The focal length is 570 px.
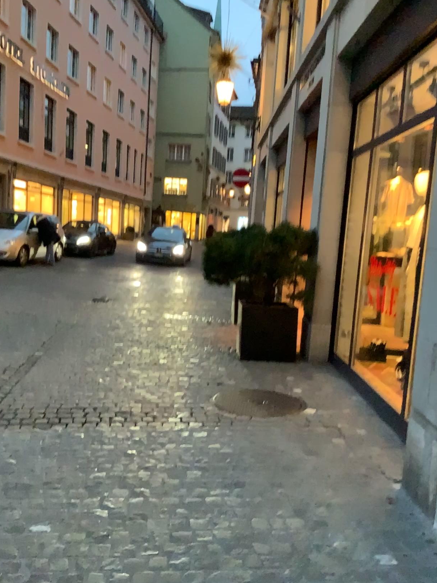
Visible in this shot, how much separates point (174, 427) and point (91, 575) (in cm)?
173

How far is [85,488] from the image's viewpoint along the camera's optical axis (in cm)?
284

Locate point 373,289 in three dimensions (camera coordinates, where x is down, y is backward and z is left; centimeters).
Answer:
(-1, -482, -130)

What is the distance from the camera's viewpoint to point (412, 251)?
3.81 m

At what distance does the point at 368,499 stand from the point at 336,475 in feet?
0.97

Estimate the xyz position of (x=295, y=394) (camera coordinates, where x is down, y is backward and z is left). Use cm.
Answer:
(85, -470, -63)

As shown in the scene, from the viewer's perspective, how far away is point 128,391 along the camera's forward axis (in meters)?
4.57

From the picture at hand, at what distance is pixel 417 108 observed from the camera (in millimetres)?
4006

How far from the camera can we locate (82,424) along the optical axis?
12.5 ft

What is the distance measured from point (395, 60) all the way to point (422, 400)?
2821mm

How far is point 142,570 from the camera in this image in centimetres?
218

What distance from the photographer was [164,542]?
2382 mm

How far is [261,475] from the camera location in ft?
10.2

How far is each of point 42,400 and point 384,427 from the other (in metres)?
2.51

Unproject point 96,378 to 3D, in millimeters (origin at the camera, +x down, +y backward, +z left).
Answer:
(750, -4896, 1051)

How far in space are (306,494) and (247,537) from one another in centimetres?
56

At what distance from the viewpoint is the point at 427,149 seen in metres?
3.76
